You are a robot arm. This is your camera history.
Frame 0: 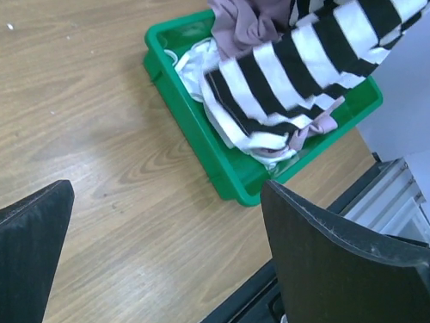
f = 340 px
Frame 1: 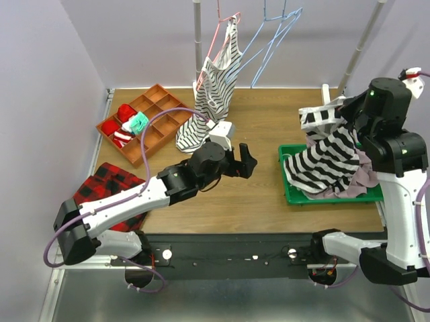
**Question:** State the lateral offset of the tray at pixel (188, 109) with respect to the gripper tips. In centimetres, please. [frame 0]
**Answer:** Right 1.5 centimetres.

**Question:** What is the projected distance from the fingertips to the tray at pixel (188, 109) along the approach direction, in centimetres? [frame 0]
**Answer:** 20.6 centimetres.

